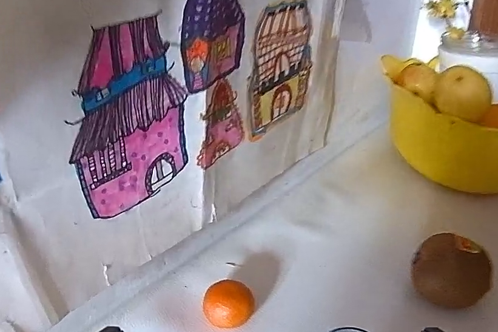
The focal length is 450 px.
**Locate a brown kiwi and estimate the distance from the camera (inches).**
(451,271), 11.9 inches

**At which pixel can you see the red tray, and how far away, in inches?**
I don't see the red tray anywhere in the frame.

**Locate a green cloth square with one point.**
This photo doesn't show any green cloth square.

